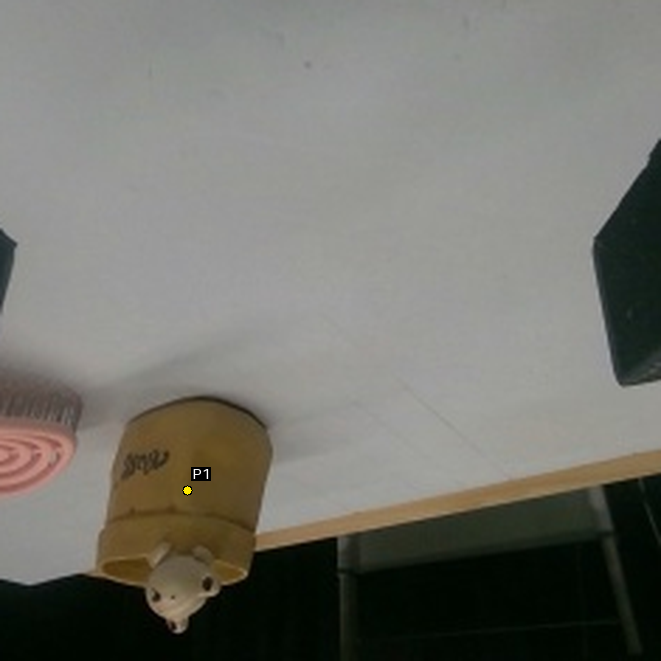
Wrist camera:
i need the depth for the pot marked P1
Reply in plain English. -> Maybe 285 mm.
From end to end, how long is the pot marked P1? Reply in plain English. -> Approximately 102 mm.
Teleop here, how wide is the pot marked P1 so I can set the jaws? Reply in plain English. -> Somewhere near 72 mm.
